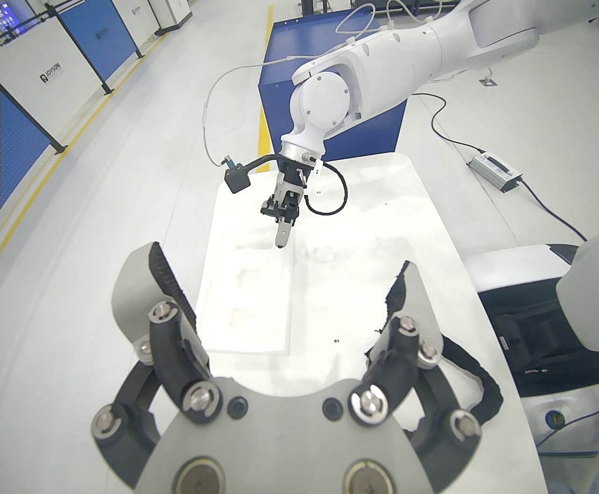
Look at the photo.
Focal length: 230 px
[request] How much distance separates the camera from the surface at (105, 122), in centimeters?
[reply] It's 266.3 centimeters away.
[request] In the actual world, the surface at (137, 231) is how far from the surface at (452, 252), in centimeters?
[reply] Somewhere around 180.3 centimeters.
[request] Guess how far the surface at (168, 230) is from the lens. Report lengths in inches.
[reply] That's 59.8 inches.
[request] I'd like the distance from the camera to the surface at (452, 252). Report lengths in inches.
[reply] 19.0 inches, roughly.
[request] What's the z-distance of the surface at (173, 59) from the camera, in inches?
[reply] About 134.3 inches.
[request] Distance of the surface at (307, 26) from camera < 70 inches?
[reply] Yes.
